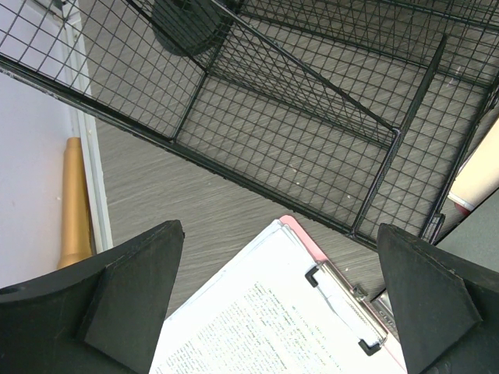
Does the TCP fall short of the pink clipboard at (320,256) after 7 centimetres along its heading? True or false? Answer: true
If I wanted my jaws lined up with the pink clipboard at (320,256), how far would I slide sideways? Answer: 0.040 metres right
